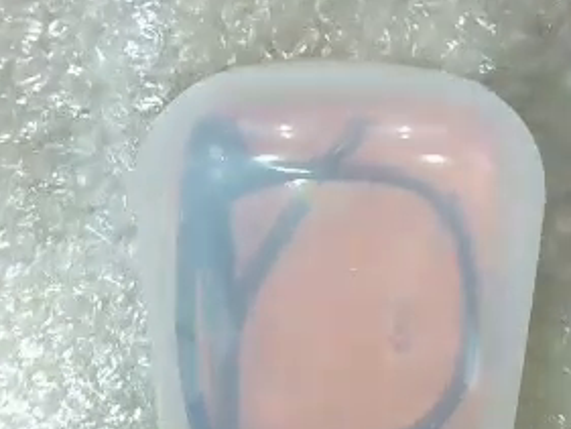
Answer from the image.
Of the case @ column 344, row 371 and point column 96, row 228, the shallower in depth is the case @ column 344, row 371.
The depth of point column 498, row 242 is 10.9 centimeters.
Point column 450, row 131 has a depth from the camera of 10.8 centimeters.
